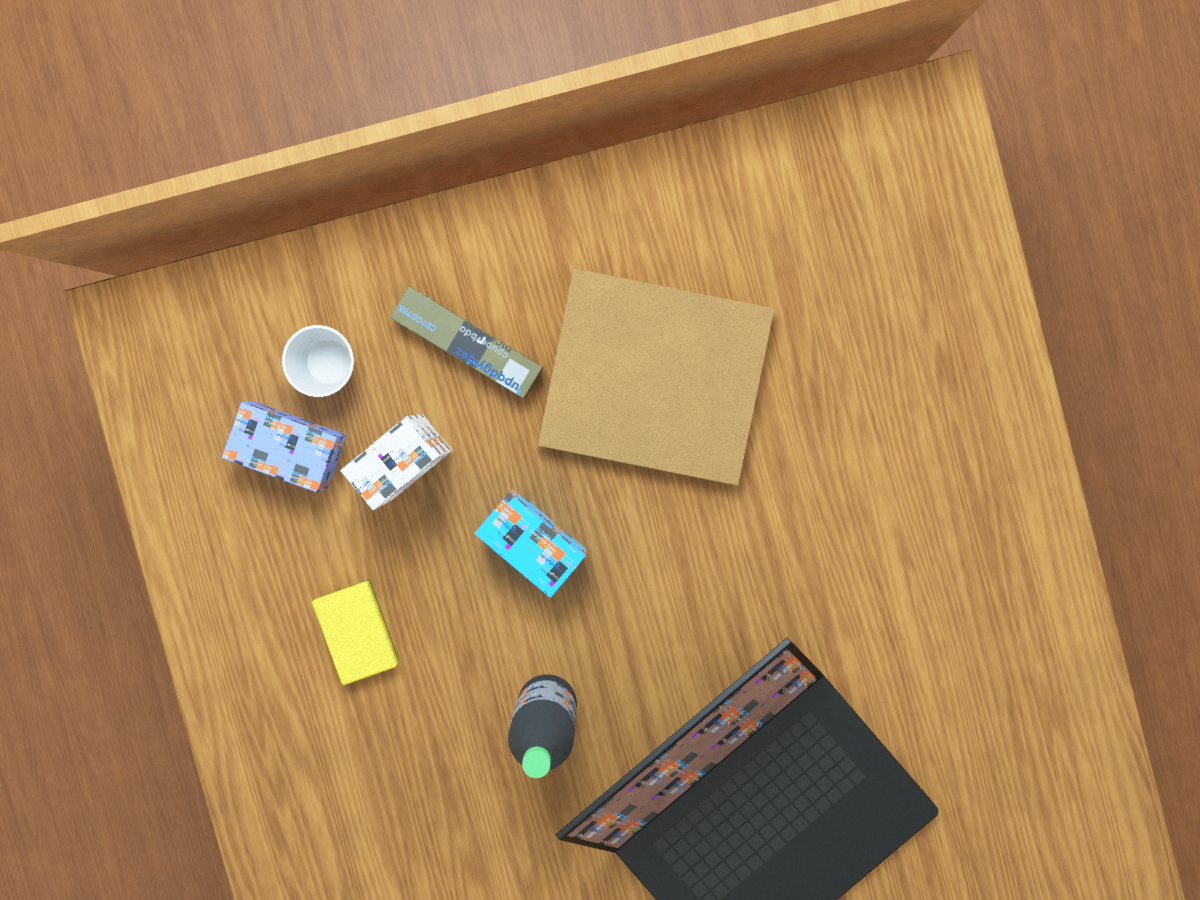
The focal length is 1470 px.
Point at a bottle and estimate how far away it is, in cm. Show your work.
Location: (543, 724)
Edge pixels: (511, 722), (574, 729)
Size in the image = √((574 − 511)² + (729 − 722)²) = 63 px
Actual size ≈ 7.2 cm
Depth = focal length × actual size ÷ size in the image = 1470 × 7.2 ÷ 63 = 168.0 cm
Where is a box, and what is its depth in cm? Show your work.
Location: (396, 460)
Edge pixels: (358, 491), (434, 429)
Size in the image = √((434 − 358)² + (491 − 429)²) = 98 px
Actual size ≈ 12.3 cm
Depth = focal length × actual size ÷ size in the image = 1470 × 12.3 ÷ 98 = 184.5 cm
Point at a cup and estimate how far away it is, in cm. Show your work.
Location: (317, 361)
Edge pixels: (317, 325), (317, 396)
Size in the image = 396 − 325 = 71 px
Actual size ≈ 8.7 cm
Depth = focal length × actual size ÷ size in the image = 1470 × 8.7 ÷ 71 = 180.1 cm
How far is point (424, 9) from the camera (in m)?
2.53
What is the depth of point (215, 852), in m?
2.60
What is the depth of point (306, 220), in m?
2.08
